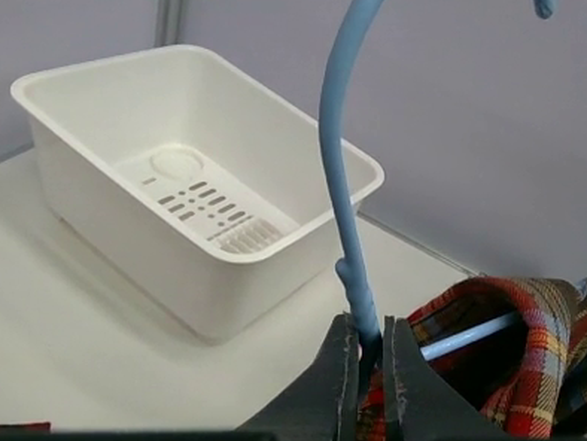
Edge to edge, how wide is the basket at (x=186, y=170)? roughly 0.368 m
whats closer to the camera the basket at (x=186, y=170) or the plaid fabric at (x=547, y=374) Going with the plaid fabric.
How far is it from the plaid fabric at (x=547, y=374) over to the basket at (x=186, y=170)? Around 0.743 m, point to point.
